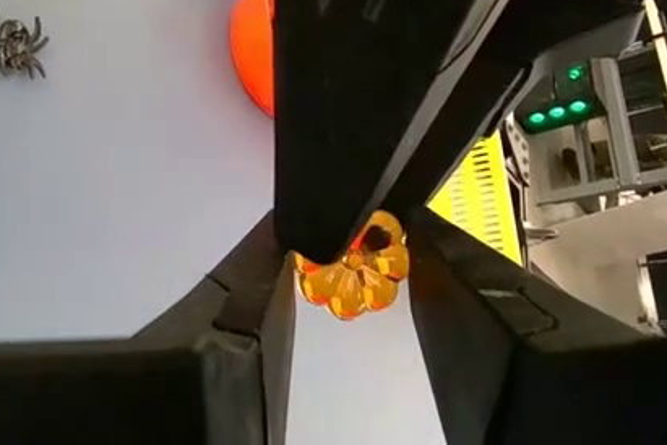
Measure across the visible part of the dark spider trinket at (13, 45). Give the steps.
Real size ≈ 2.5 cm
Opposite edges: (12, 74), (15, 19)
Size in the image = √((15 - 12)² + (74 - 19)²) = 55 px
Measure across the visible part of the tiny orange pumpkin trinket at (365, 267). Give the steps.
Real size ≈ 2.0 cm
Opposite edges: (308, 299), (404, 246)
Size in the image = √((404 - 308)² + (299 - 246)²) = 110 px
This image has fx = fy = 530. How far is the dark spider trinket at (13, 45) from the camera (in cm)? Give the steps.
Distance = focal length × real size / size in the image = 530 × 2.5 / 55 = 24.1 cm
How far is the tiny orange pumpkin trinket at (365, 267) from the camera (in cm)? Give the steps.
Distance = focal length × real size / size in the image = 530 × 2.0 / 110 = 9.6 cm
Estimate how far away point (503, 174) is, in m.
0.474
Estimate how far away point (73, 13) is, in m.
0.259
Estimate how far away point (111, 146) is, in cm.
25.4
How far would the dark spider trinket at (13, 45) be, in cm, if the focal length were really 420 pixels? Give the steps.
Distance = focal length × real size / size in the image = 420 × 2.5 / 55 = 19.1 cm
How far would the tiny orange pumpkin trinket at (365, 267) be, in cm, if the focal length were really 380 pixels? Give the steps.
Distance = focal length × real size / size in the image = 380 × 2.0 / 110 = 6.9 cm
